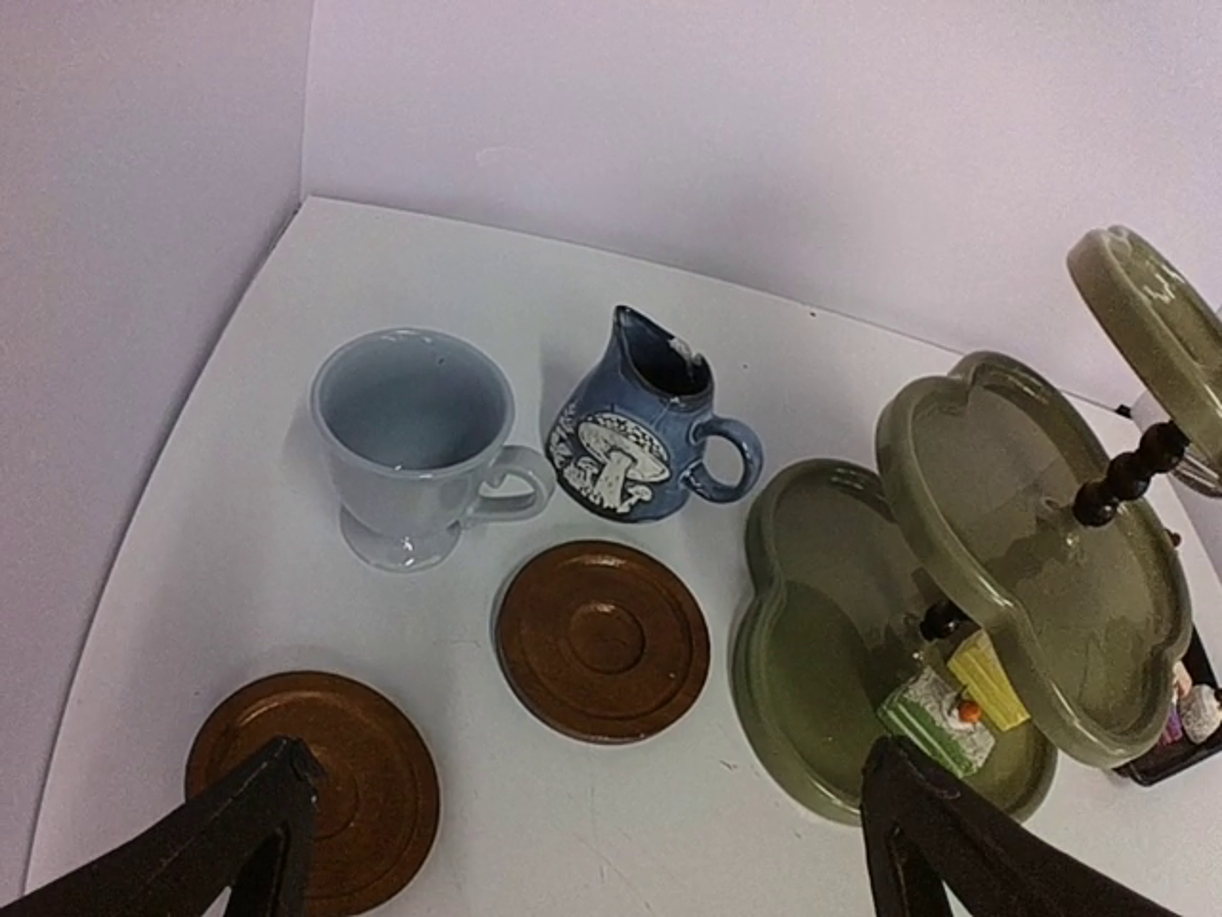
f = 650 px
Euclidean distance the stand @ column 841, row 631 to the white mug @ column 411, row 444 ... 26.9 centimetres.
width of the white mug in scene ... 8.1 centimetres.
